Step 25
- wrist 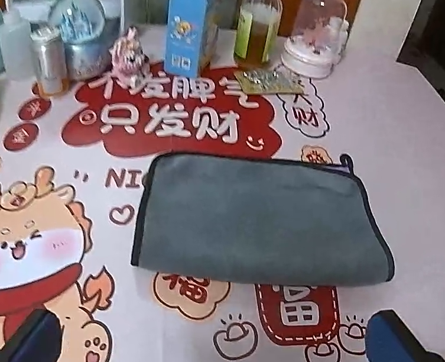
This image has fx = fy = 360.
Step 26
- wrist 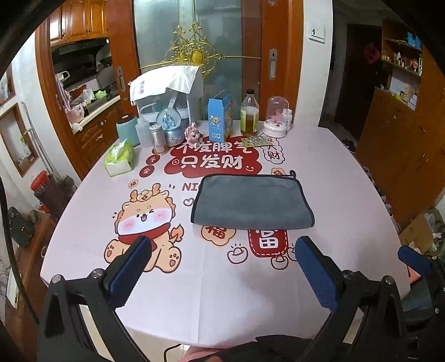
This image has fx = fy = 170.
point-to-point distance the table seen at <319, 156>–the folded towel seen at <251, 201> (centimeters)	38.6
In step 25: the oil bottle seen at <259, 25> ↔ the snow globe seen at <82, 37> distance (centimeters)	30.5
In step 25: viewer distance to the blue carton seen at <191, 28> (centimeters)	55.6
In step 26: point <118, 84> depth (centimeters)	70.8
